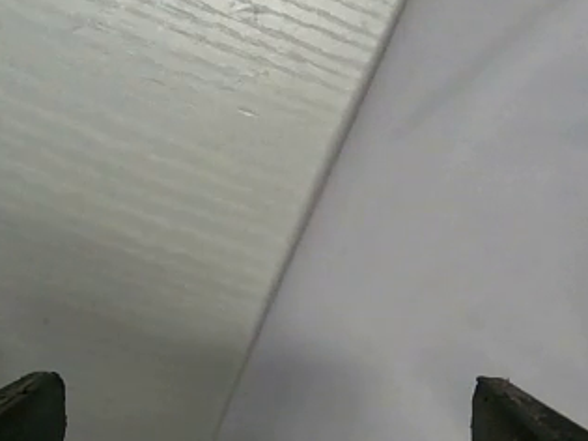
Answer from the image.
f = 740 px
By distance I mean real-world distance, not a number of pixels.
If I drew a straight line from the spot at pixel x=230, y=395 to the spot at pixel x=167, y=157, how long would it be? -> 7.2 centimeters
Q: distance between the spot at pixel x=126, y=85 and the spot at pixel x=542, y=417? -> 13.4 centimeters
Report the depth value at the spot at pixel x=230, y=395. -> 21.6 centimeters
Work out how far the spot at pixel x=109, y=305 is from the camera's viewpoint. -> 20.2 centimeters
